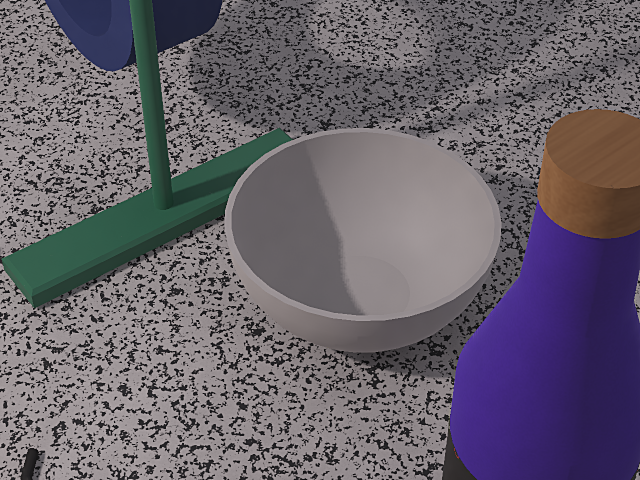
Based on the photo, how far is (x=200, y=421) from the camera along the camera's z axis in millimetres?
541

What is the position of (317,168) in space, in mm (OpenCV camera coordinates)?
(-1, -34, 603)

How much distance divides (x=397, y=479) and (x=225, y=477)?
0.231 ft

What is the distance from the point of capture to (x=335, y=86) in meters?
0.70

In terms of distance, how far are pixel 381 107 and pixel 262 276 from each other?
15.6 cm

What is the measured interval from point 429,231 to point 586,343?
0.26 metres

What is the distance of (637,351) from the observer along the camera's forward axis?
356 millimetres

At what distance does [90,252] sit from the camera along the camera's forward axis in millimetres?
595

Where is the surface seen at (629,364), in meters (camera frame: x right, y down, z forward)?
(0.086, 0.035, 0.353)

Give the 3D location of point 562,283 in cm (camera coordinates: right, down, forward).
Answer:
(6.3, 1.1, 33.1)

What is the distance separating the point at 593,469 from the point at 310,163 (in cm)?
27.1

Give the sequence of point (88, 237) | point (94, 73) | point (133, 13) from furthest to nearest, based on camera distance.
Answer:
point (94, 73) → point (88, 237) → point (133, 13)

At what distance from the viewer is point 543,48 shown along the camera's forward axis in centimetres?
72.9

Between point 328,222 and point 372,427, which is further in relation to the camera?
point 328,222

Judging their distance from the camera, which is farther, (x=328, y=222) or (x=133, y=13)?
(x=328, y=222)

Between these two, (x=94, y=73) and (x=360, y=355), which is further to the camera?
(x=94, y=73)

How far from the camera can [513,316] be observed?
1.160 ft

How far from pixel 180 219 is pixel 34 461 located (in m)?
0.14

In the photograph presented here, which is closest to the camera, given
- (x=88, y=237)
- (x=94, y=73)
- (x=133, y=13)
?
(x=133, y=13)

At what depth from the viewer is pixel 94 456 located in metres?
0.53

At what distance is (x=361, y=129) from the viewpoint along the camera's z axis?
1.959ft

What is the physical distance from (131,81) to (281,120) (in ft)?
0.30

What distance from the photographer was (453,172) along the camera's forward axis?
1.922 ft
